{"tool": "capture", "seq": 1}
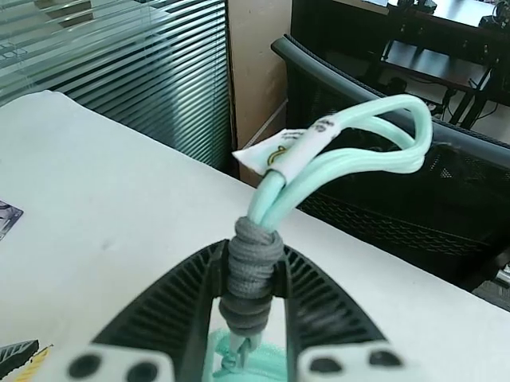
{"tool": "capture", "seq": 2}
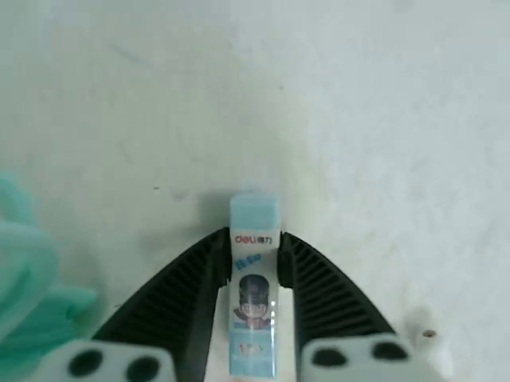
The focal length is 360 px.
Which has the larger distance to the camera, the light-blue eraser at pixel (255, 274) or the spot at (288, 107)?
The spot at (288, 107)
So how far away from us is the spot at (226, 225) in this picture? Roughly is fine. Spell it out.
Sixteen centimetres
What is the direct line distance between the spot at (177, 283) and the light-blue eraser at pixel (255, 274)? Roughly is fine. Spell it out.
Four centimetres
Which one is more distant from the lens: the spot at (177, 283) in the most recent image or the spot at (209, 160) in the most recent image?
The spot at (209, 160) in the most recent image
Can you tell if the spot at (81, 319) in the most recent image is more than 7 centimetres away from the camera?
Yes
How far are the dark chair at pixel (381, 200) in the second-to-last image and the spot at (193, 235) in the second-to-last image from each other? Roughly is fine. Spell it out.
Thirty-five centimetres
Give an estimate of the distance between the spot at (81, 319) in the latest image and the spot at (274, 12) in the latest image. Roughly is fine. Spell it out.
Fifteen centimetres
